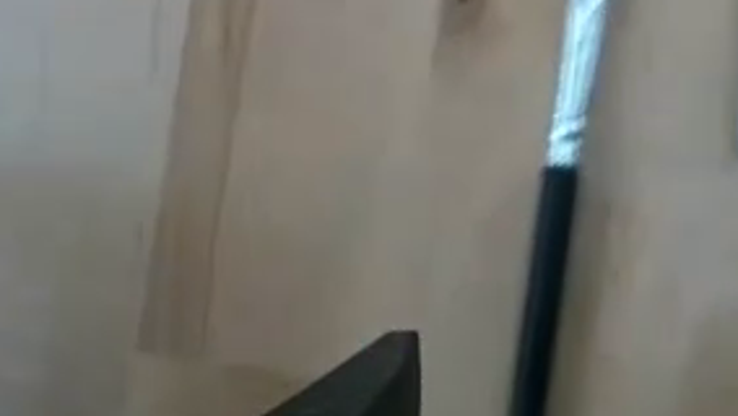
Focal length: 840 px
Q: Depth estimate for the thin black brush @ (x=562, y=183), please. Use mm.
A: 132 millimetres
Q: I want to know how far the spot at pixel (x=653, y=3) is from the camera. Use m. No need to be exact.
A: 0.13 metres
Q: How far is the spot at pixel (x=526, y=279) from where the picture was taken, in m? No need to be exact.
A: 0.13 metres
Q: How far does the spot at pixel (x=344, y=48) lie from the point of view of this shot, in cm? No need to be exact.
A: 15 centimetres
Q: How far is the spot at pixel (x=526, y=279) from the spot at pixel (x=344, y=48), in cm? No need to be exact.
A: 5 centimetres
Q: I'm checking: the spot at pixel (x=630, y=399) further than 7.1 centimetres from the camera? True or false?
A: True
